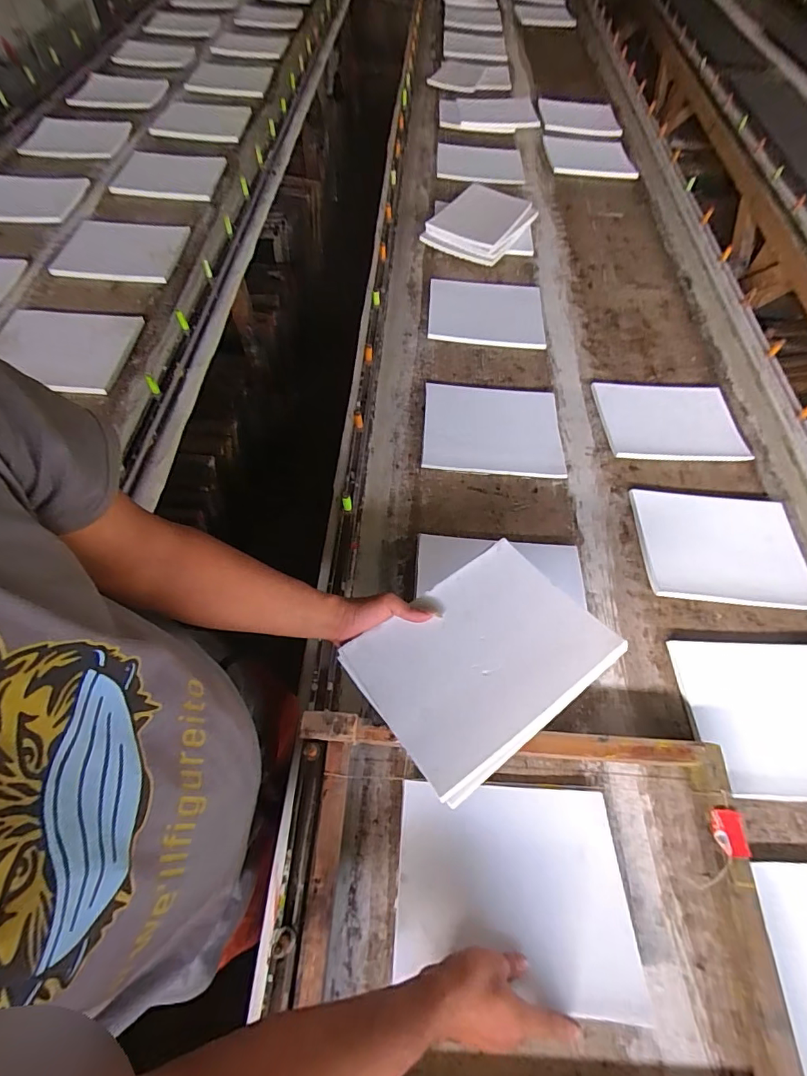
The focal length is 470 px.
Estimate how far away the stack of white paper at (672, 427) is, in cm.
98.0
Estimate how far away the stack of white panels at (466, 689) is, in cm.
57.3
